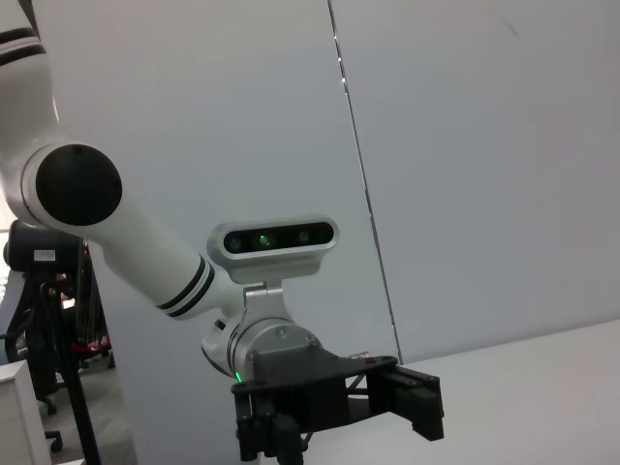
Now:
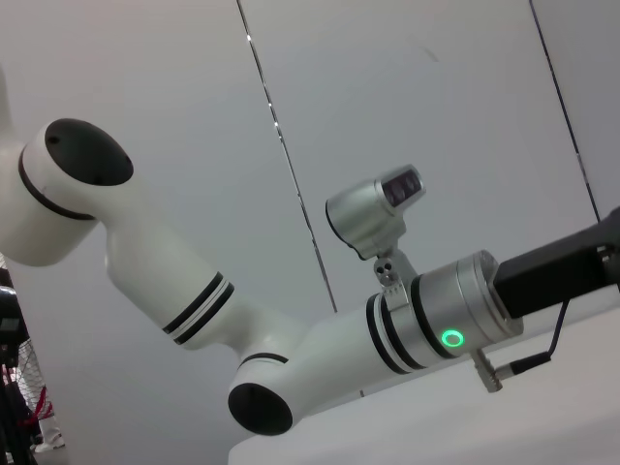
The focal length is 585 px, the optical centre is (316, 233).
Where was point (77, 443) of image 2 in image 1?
[128, 373]
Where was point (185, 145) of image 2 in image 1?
[253, 102]
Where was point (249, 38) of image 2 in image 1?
out of view
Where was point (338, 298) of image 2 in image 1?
[386, 267]
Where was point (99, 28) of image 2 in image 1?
out of view
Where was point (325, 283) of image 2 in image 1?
[376, 251]
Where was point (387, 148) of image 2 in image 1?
[452, 122]
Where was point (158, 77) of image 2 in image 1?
[233, 32]
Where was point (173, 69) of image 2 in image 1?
[248, 24]
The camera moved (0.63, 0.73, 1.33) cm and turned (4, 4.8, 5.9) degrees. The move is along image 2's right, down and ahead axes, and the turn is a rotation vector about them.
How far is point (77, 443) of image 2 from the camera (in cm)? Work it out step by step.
Same point in image 1: (128, 373)
Lens distortion: small
Corrected for the turn = (128, 373) rotated by (-4, -4.8, -5.9) degrees = (86, 444)
Disparity in x = 86 - 77 = 9 px, too small to triangulate
Estimated depth ~ 79.2 cm
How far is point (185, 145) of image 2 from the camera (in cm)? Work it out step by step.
Same point in image 1: (253, 102)
Lens distortion: small
Corrected for the turn = (253, 102) rotated by (-4, -4.8, -5.9) degrees = (193, 152)
Disparity in x = 193 - 185 = 8 px, too small to triangulate
Estimated depth ~ 80.4 cm
